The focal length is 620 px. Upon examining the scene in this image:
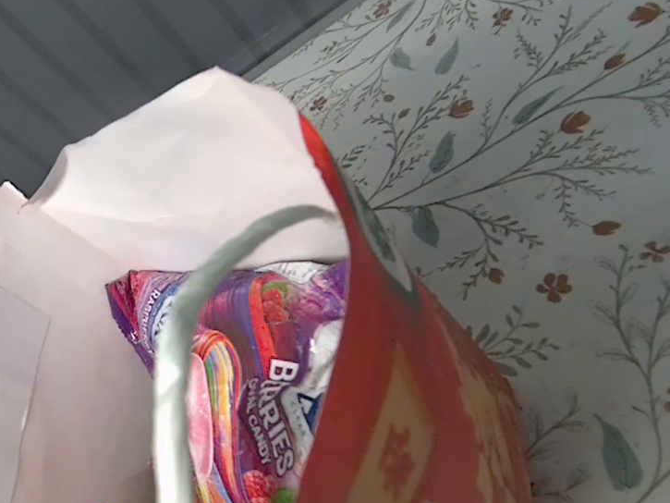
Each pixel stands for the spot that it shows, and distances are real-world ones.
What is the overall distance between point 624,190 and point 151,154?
0.984 ft

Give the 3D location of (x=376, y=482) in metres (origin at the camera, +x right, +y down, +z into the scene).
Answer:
(0.007, 0.044, 0.134)

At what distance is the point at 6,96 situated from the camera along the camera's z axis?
2.027ft

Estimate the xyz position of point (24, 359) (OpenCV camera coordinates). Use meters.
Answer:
(-0.123, 0.040, 0.226)

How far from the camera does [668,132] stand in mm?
428

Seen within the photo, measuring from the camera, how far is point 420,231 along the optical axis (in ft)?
1.540

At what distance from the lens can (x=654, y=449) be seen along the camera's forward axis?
0.352 metres

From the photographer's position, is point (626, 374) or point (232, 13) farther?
point (232, 13)

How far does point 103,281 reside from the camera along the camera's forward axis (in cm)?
26.4

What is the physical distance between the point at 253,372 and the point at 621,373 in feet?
0.708

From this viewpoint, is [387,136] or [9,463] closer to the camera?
[9,463]

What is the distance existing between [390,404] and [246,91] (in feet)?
0.281

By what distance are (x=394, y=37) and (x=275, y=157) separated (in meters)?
0.407

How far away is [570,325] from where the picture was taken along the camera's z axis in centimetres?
39.7

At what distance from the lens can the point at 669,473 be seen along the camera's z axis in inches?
13.58

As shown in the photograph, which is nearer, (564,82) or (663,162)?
(663,162)

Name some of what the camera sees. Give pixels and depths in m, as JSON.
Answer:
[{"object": "purple packet", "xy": [238, 398], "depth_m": 0.233}]

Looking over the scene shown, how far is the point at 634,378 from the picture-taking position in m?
0.371
